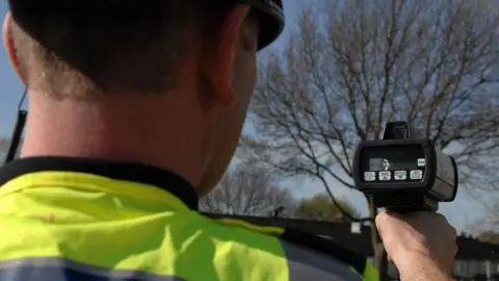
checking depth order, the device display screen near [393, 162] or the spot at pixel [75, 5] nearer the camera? The spot at pixel [75, 5]
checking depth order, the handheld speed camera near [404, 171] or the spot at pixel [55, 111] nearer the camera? The spot at pixel [55, 111]
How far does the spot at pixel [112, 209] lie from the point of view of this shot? 100.9 centimetres
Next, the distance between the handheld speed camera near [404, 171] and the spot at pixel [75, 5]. 54.3 centimetres
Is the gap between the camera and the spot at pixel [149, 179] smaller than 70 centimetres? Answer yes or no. No
